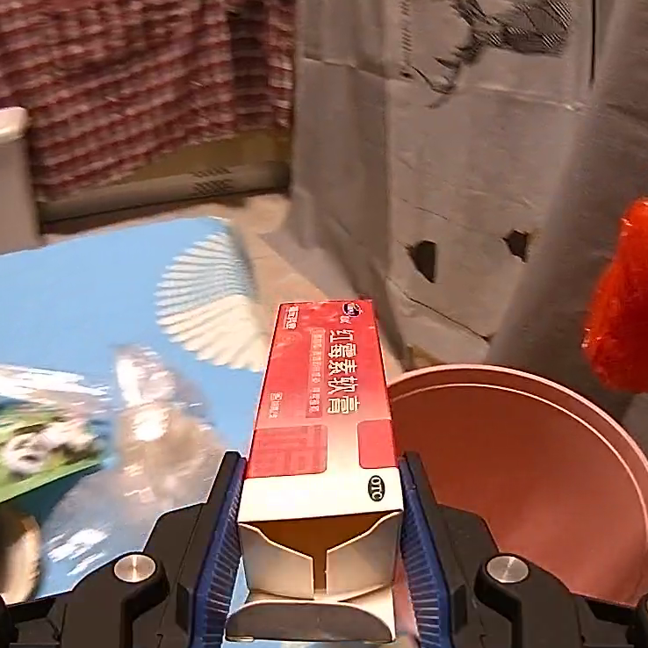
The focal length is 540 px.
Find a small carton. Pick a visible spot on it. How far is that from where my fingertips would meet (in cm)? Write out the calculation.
Where the fingertips would meet: at (322, 471), depth ≈ 13.1 cm
Small carton: at (320, 498), depth ≈ 10.0 cm
Forward = object depth - fingertip depth = 10.0 - 13.1 = -3.1 cm
Right of the fingertips ≈ 0.0 cm
Down from the fingertips ≈ -0.3 cm
Distance = √(forward² + right² + down²) = √((-3.1)² + 0.0² + (-0.3)²) = 3.1 cm
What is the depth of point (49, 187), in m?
1.104
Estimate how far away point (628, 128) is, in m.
0.335
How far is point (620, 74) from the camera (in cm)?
32.2
